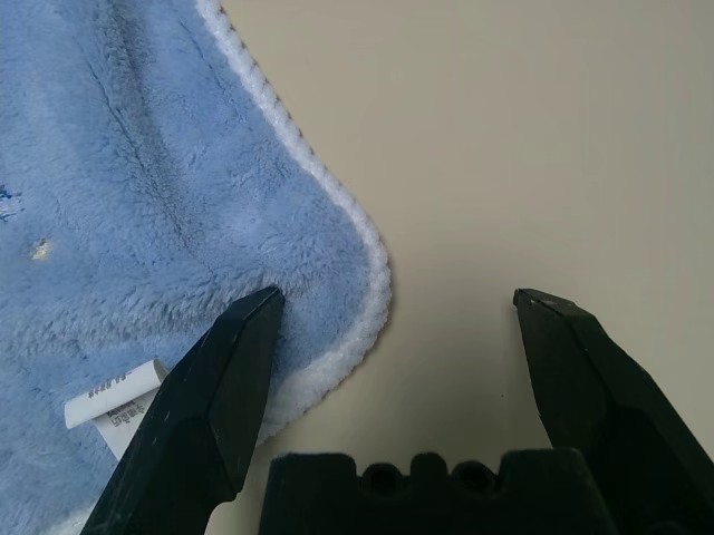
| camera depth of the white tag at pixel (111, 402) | 0.100 m |
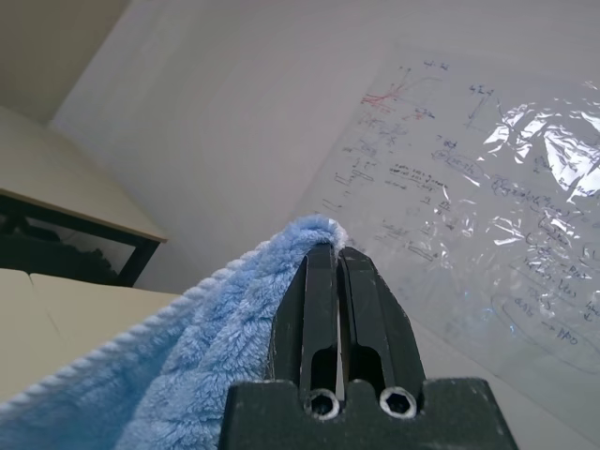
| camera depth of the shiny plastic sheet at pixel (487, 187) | 1.108 m |
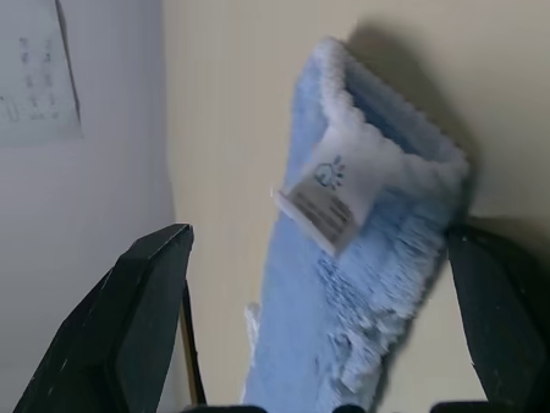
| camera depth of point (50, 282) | 1.686 m |
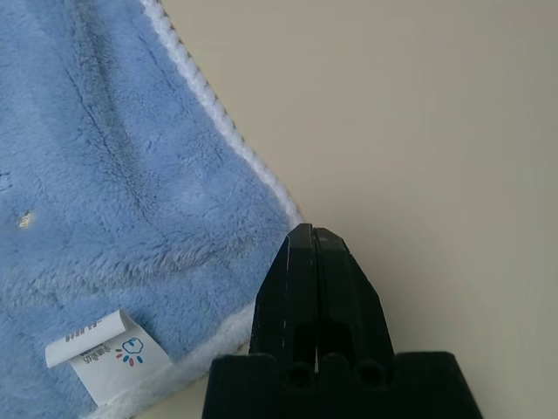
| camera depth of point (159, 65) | 0.128 m |
